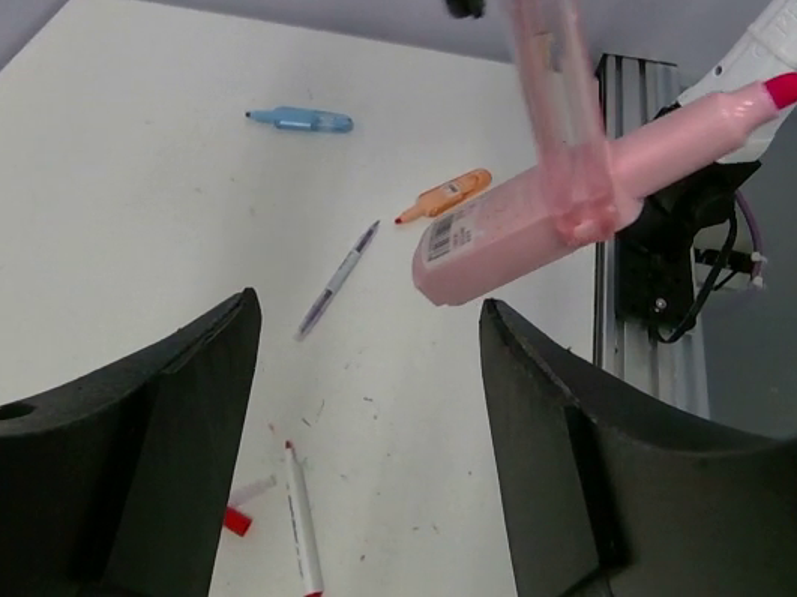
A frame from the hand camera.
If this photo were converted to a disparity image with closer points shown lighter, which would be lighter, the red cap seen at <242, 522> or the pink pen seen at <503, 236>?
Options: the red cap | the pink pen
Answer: the pink pen
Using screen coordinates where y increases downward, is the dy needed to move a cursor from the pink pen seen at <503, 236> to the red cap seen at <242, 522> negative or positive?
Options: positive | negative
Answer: positive
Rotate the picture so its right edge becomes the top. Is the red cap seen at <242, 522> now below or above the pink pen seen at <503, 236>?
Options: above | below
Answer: below
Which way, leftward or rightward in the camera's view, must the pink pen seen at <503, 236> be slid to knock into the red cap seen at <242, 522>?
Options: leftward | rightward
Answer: leftward
